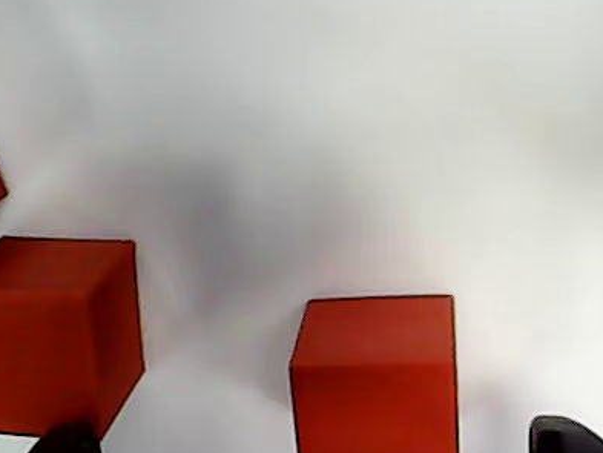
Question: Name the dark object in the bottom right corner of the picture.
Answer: A gripper fingertip

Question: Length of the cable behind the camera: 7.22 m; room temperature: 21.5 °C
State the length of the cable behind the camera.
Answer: 7.22 m

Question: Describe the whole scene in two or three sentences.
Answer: Two red cube-shaped blocks sit on a whitish surface with soft grey shadows, one at the left and one right of centre near the bottom. A small piece of something red is just visible at the left edge. Dark gripper tips poke in at the bottom left and bottom right.

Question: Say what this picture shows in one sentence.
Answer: Red blocks rest on a pale, blurry surface, with dark gripper tips showing at the bottom edge.

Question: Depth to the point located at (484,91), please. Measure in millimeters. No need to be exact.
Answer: Relative to the camera, the point located at (484,91) sits at a depth of 104mm.

